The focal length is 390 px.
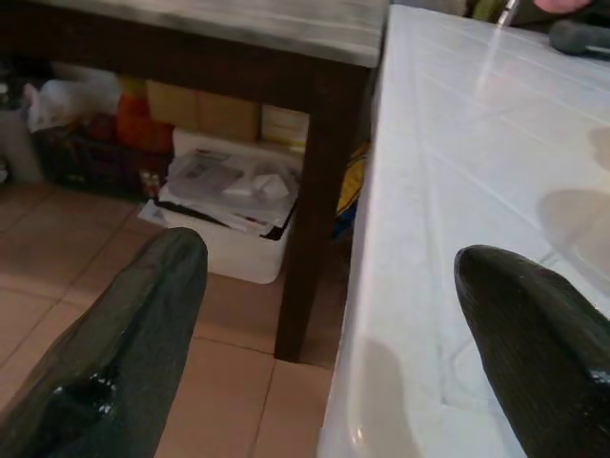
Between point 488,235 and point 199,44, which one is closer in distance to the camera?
point 488,235

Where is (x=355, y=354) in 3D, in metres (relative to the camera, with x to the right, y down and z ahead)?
(0.016, 0.045, 0.138)

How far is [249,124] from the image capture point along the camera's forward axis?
3.302ft

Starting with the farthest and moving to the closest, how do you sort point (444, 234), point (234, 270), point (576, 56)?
point (234, 270)
point (576, 56)
point (444, 234)

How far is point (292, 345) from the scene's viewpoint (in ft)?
2.865

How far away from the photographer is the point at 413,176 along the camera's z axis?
0.232 meters

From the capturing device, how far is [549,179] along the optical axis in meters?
0.252

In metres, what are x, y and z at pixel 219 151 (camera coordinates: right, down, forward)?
(-0.238, -0.203, 1.024)

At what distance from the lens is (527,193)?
236 millimetres

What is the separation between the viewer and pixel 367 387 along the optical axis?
0.129 meters

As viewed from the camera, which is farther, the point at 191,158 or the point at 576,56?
the point at 191,158

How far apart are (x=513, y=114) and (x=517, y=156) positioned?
8.0 cm

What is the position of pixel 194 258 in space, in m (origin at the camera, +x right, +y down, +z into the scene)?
(-0.027, 0.007, 0.090)

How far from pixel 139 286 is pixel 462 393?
0.111 meters

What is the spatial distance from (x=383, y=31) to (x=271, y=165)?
0.547 metres

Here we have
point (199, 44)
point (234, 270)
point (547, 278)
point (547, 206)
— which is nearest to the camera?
point (547, 278)

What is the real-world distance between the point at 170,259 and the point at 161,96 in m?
1.038

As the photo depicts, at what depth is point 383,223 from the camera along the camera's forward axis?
7.75 inches

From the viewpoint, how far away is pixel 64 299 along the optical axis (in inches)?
36.85

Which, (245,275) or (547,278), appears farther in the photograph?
(245,275)

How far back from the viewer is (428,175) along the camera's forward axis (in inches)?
9.27

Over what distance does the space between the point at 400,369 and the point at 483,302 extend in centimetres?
5.7

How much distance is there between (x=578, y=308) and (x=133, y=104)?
3.879 ft
